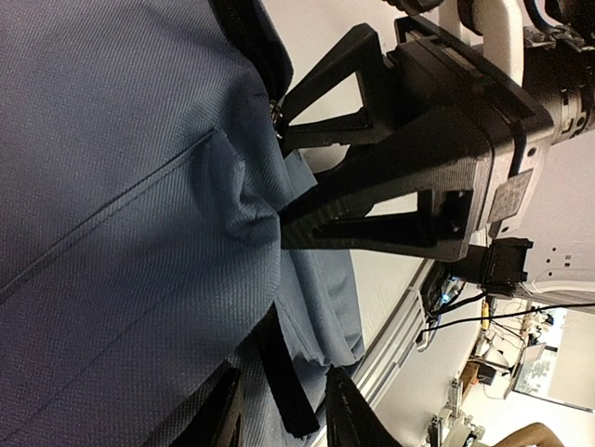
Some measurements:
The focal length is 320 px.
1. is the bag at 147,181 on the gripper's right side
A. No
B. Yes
A. No
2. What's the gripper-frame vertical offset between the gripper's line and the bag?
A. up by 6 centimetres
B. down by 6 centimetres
A. up by 6 centimetres
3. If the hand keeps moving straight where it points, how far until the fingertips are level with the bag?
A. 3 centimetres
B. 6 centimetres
A. 3 centimetres
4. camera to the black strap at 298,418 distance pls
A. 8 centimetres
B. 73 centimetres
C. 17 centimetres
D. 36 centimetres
A. 8 centimetres
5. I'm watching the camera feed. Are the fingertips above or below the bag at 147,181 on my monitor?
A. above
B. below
B. below
